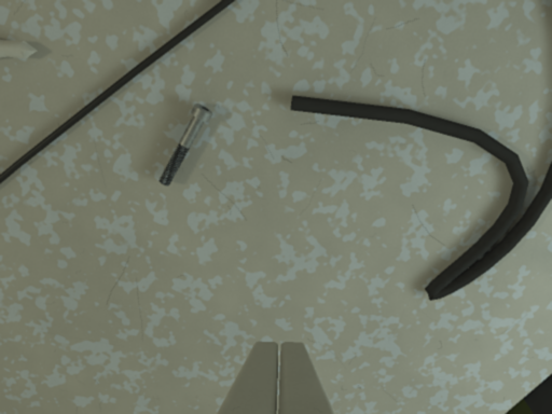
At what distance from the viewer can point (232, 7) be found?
0.19 meters

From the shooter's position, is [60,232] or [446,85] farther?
[60,232]

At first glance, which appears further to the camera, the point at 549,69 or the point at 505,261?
the point at 505,261

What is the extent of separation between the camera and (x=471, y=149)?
0.21 metres

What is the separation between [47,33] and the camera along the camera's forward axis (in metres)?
0.19

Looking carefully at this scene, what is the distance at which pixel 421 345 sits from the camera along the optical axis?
25.5 cm

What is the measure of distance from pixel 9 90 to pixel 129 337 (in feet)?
0.48

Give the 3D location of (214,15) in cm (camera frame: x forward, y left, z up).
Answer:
(18.8, 2.7, 8.3)

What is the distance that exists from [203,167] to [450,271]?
140 mm

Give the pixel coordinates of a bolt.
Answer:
(185,142)

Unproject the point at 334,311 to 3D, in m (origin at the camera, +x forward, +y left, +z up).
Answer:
(0.247, -0.033, -0.059)

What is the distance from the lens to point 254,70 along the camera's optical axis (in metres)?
0.20

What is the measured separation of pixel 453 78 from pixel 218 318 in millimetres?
175

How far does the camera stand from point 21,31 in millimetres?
193

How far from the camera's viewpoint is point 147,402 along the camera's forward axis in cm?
27.1

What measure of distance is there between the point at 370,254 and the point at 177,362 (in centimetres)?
13.2

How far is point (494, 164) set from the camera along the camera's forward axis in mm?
215

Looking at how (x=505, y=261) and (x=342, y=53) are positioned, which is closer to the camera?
(x=342, y=53)
